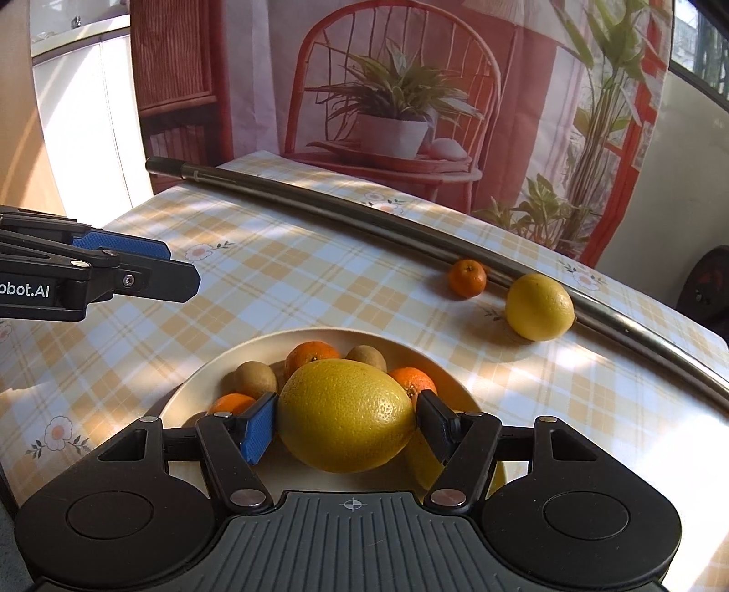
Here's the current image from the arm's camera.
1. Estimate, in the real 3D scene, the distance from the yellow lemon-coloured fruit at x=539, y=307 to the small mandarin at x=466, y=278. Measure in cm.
About 7.1 centimeters
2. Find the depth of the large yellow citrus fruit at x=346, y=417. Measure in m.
About 0.114 meters
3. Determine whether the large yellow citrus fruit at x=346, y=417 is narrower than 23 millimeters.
No
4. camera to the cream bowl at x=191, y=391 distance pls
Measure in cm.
About 18.6 centimeters
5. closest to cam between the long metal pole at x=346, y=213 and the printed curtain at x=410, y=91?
The long metal pole
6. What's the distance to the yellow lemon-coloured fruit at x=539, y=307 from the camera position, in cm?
About 23.4 centimeters
